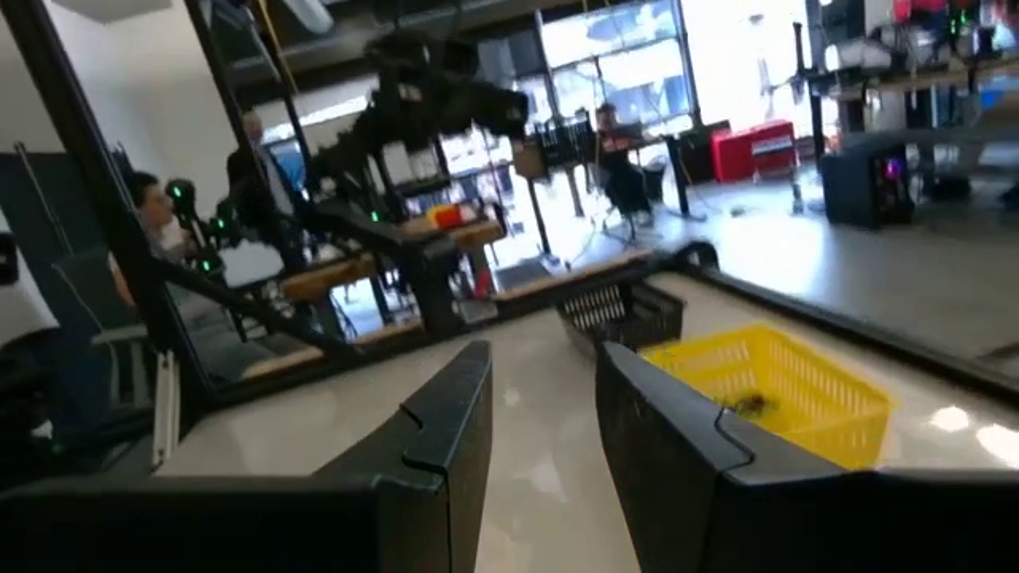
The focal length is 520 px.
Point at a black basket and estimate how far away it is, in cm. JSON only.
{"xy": [634, 304], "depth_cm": 67.3}
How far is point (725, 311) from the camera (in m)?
0.648
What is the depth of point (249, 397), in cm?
80.1
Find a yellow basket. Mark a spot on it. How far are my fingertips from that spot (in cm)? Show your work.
Where the fingertips would meet: pixel (554, 373), depth ≈ 10.9 cm
Yellow basket: pixel (749, 366), depth ≈ 42.8 cm
Ahead = object depth − fingertip depth = 42.8 − 10.9 = 31.9 cm
Right of the fingertips ≈ 19.3 cm
Down from the fingertips ≈ 4.9 cm
Straight-line distance = √(ahead² + right² + down²) = √(31.9² + 19.3² + 4.9²) = 37.6 cm
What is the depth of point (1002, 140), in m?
2.927
